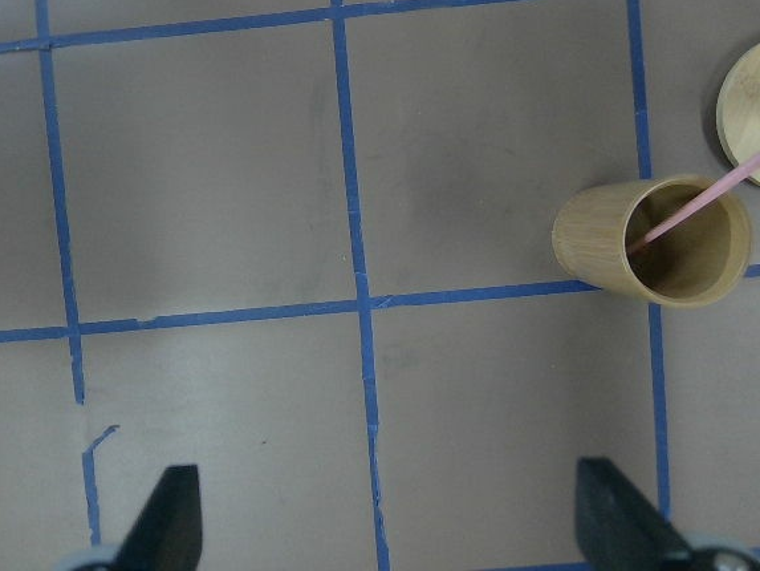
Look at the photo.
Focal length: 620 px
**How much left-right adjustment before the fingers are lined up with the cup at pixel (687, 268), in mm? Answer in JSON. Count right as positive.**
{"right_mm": 228}

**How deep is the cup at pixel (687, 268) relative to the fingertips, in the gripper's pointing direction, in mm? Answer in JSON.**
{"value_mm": 270}

